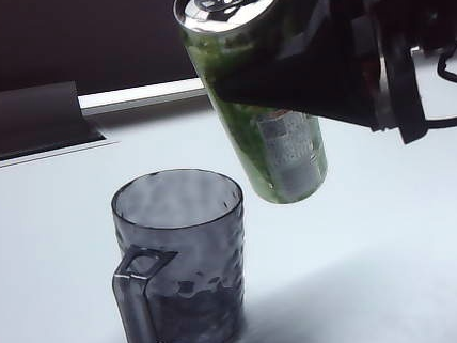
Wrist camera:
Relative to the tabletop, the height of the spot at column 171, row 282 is 2.5 inches.
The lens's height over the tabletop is 8.9 inches.
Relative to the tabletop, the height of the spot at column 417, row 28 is 7.6 inches.
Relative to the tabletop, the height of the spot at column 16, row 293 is 0.0 inches.
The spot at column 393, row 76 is 7.0 inches above the tabletop.
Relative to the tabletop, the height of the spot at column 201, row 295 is 2.0 inches.
